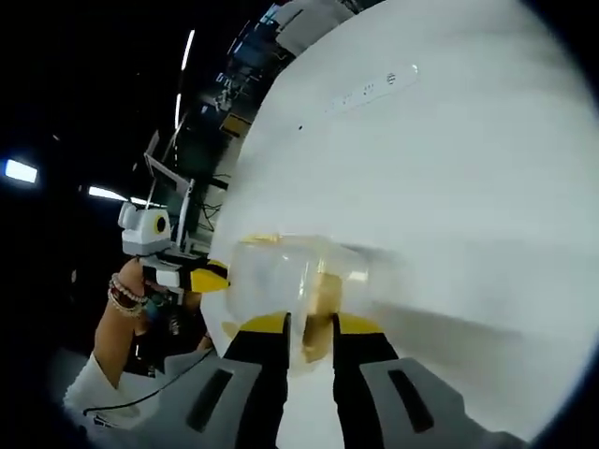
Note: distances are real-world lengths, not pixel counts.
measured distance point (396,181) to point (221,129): 229 in
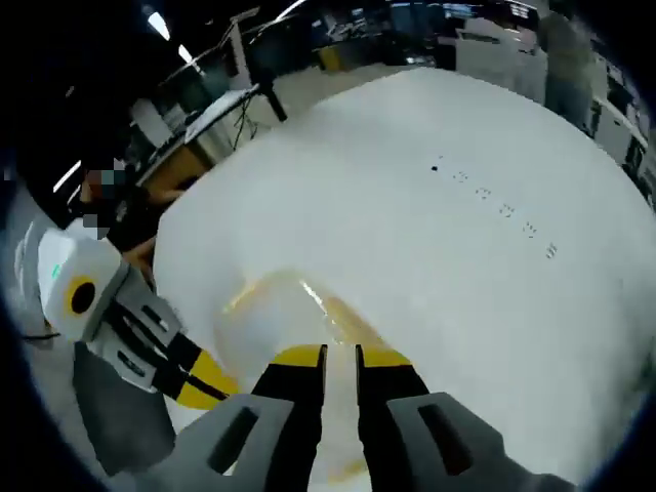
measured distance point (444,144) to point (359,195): 8 in
